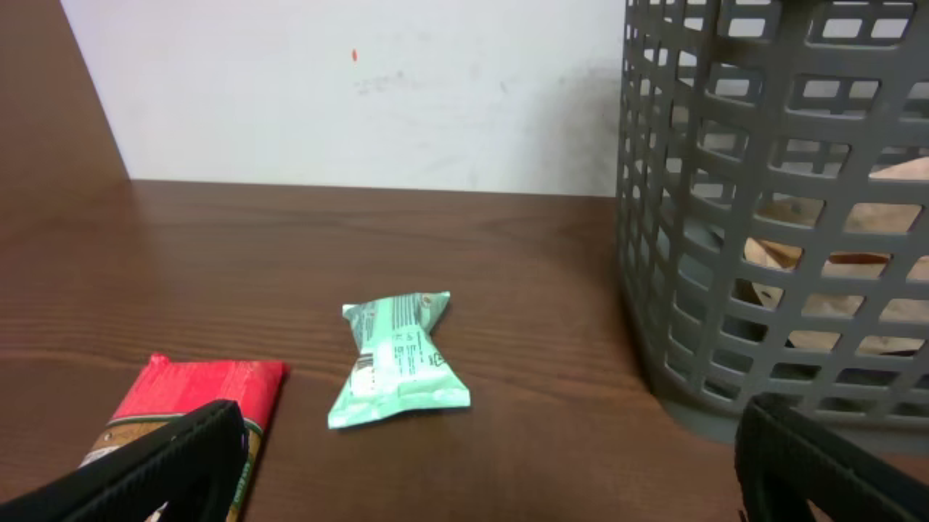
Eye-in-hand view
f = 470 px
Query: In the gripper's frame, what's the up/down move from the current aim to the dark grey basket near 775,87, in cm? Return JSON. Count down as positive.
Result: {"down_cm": -5}
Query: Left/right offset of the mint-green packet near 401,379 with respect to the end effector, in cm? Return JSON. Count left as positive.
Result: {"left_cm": 4}
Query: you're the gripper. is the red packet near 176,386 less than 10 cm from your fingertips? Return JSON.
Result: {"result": false}
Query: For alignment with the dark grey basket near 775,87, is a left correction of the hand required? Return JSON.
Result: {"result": false}
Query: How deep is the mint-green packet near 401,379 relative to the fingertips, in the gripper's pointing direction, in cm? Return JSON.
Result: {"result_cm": 16}
